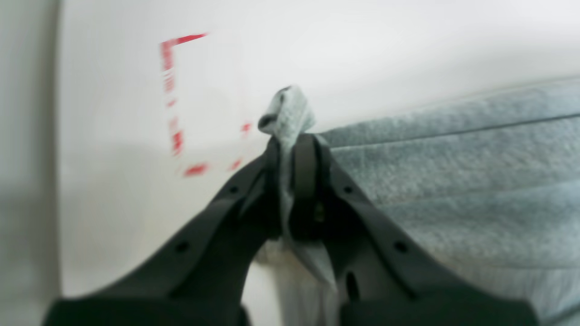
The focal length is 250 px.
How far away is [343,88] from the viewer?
22.5cm

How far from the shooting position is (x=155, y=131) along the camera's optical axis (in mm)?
260

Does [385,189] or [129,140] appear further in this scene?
[129,140]

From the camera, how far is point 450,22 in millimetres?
215

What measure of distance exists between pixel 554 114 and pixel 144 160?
344 mm

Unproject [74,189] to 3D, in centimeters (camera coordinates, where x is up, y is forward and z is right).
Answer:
(-2.7, 27.0, -24.4)

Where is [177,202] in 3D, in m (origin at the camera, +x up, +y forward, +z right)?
(-0.036, 0.242, -0.115)

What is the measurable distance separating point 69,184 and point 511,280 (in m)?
0.412

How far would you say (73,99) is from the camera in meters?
0.292

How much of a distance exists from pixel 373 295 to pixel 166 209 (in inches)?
9.12

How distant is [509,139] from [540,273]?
0.282 ft

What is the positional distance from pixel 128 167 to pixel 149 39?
14.9cm

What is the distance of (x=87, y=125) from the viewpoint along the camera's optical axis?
0.281m

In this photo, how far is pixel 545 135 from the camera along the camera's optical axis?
15.9cm

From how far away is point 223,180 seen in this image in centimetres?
23.5

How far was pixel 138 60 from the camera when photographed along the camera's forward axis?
0.917ft

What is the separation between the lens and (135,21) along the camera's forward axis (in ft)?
0.949

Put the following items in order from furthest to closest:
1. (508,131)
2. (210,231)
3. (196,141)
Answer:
1. (196,141)
2. (508,131)
3. (210,231)

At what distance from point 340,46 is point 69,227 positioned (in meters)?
0.342

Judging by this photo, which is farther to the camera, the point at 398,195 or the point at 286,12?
the point at 286,12

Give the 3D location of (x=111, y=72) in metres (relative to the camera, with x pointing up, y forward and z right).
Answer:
(0.110, 0.285, -0.215)

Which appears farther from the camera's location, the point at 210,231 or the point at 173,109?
the point at 173,109

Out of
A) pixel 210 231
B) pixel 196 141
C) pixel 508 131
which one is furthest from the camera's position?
pixel 196 141
